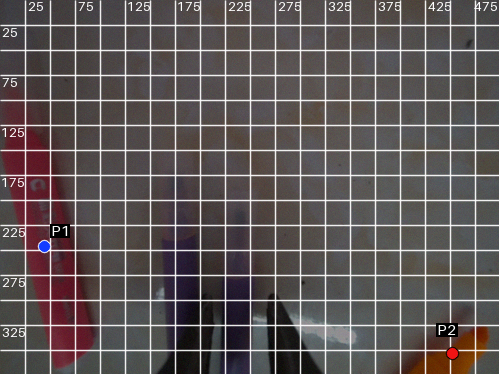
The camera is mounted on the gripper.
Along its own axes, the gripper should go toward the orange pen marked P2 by 100 millimeters right and 20 millimeters down.
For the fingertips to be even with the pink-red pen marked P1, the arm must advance 11 millimeters.
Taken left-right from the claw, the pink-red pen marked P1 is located 85 millimeters left.
